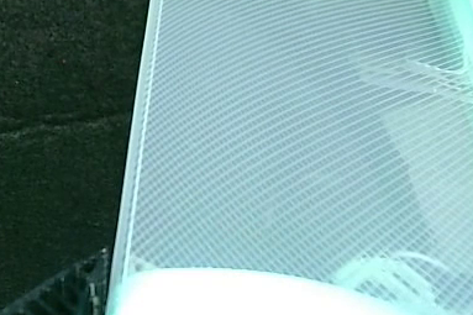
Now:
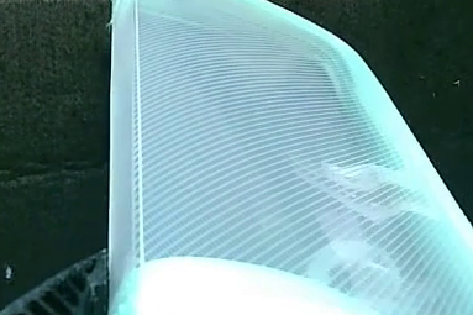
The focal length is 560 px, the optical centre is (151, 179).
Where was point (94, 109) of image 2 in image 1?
[76, 47]
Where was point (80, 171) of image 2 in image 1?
[63, 125]
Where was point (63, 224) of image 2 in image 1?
[47, 190]
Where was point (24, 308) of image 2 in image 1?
on the gripper
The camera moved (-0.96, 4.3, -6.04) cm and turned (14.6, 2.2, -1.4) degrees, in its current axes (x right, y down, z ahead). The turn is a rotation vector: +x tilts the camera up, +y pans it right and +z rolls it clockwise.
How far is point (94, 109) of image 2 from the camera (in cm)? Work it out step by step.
In image 1: (76, 47)
Lens distortion: small
Corrected for the turn = (76, 47) rotated by (-14.6, -2.2, 1.4) degrees = (58, 190)
Shift in y = 190 - 109 = 81 px
Pixels from centre = 190 - 179 = 11 px
Depth = (focal length * move down - pixels from centre * move ahead) / shift = (560 * 4.3 - 11 * (-6.04)) / 81 = (2408 - (-66.44)) / 81 = 2474.44 / 81 = 30.5 cm
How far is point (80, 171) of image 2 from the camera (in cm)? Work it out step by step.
In image 1: (63, 125)
Lens distortion: small
Corrected for the turn = (63, 125) rotated by (-14.6, -2.2, 1.4) degrees = (40, 266)
Shift in y = 266 - 171 = 95 px
Pixels from centre = 266 - 179 = 87 px
Depth = (focal length * move down - pixels from centre * move ahead) / shift = (560 * 4.3 - 87 * (-6.04)) / 95 = (2408 - (-525.48)) / 95 = 2933.48 / 95 = 30.9 cm
